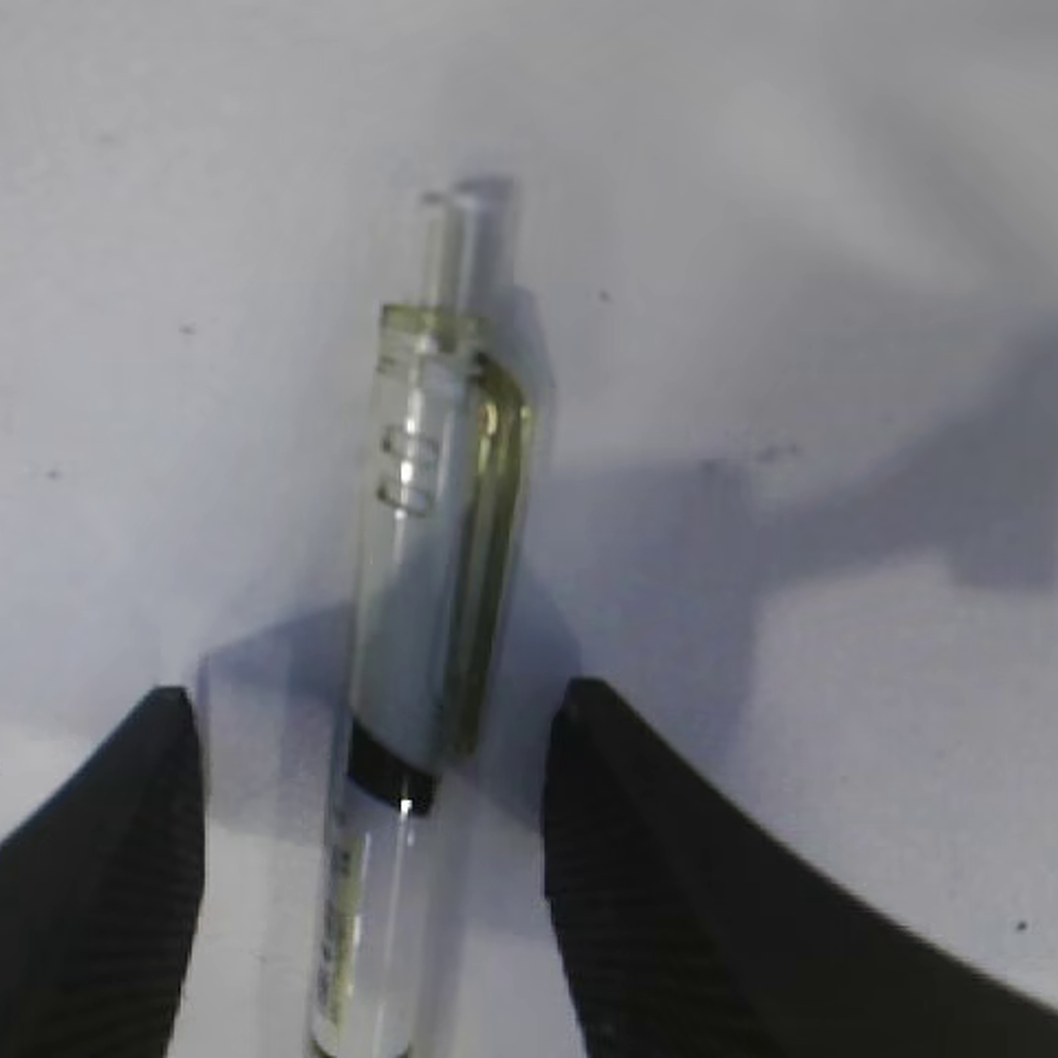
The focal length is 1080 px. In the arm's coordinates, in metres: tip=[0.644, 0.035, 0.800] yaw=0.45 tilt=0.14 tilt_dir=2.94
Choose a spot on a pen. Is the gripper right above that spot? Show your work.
Pen: pixel (417, 664)
Going straight down, the gripper lands at: (366, 713)
Error right in the image ~ 0.005 m
Error up in the image ~ 0.011 m
Image right, in the arm's axes = (cos(yaw), sin(yaw)) = (cos(0.45), sin(0.45)) = (0.900, 0.435)
Image up, in the arm's axes = (-sin(yaw), cos(yaw)) = (-0.435, 0.900)
Move = error right * image right + error up * image up = 0.005 * (0.900, 0.435) + 0.011 * (-0.435, 0.900) = (0.000, 0.012) m
Goal = tip + move = (0.644, 0.035) + (0.000, 0.012) = (0.644, 0.047) m
Distance to move = sqrt(0.000**2 + 0.012**2) = 0.012 m
Lined up (within 0.02 m)? 0.012 < 0.02, so yes
